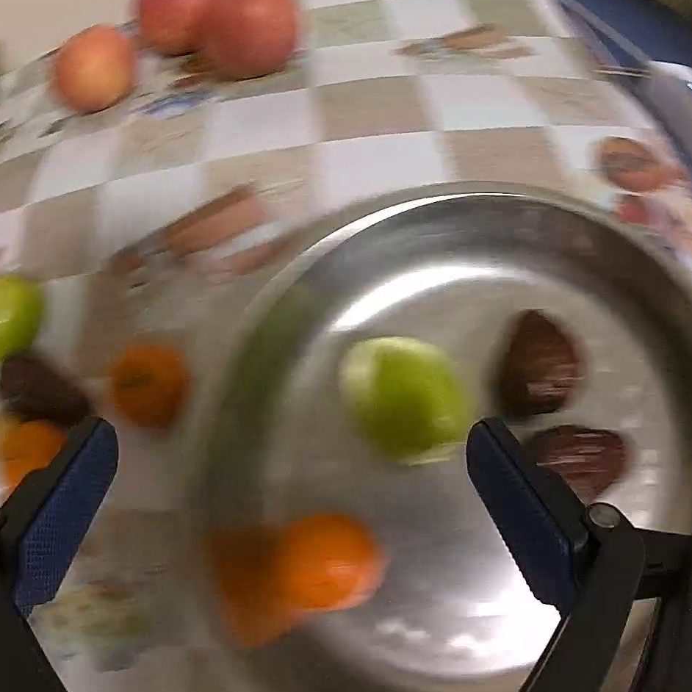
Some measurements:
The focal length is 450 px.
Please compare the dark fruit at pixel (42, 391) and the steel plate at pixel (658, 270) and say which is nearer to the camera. Going with the steel plate.
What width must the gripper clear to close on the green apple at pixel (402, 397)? I'd say 0.039 metres.
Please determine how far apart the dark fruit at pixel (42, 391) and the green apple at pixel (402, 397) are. 0.158 metres or so.
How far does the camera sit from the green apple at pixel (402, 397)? Maybe 0.145 metres.
